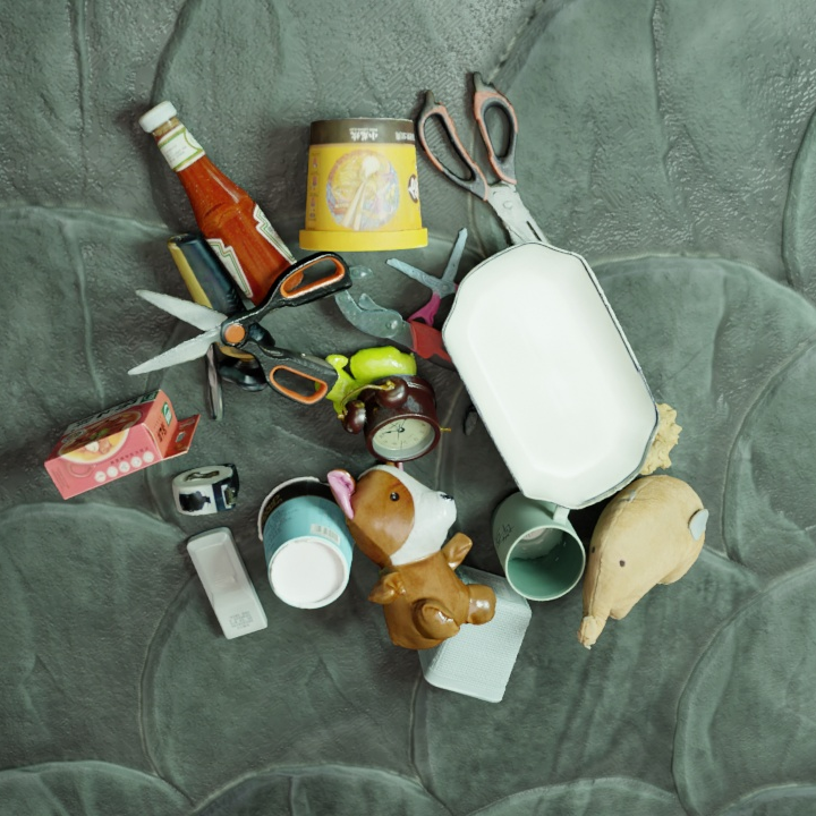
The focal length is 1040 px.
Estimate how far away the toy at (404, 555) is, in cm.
103.5
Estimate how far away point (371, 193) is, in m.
0.895
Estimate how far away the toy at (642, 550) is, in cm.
106.2
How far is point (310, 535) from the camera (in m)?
1.005
